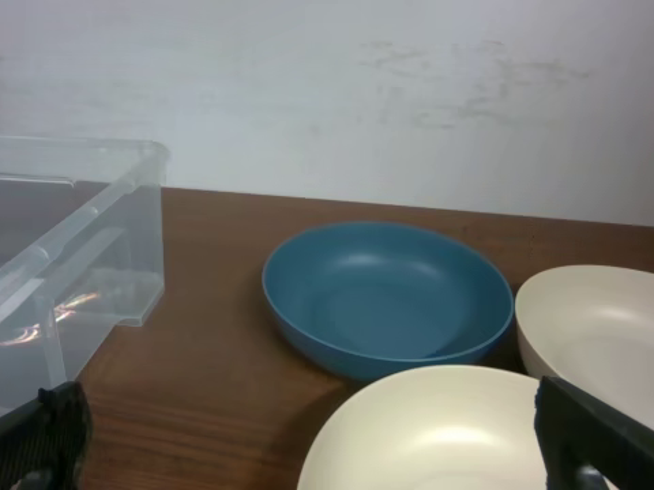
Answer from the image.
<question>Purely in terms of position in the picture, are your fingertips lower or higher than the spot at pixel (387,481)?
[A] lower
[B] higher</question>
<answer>[B]</answer>
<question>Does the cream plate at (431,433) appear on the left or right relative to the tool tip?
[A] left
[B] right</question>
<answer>[B]</answer>
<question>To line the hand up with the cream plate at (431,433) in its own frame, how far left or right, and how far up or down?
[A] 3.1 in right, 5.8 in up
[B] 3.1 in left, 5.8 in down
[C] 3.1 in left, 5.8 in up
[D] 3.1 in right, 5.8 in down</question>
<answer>[D]</answer>
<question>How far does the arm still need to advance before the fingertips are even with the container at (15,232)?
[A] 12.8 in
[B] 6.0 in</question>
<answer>[A]</answer>
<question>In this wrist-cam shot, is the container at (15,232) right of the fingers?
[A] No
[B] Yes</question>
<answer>[A]</answer>
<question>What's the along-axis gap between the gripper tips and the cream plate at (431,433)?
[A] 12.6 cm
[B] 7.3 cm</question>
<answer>[A]</answer>
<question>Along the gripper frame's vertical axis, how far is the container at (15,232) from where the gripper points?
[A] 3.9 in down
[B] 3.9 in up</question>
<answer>[A]</answer>
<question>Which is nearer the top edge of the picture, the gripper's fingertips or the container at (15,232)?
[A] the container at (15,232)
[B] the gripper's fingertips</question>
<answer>[A]</answer>
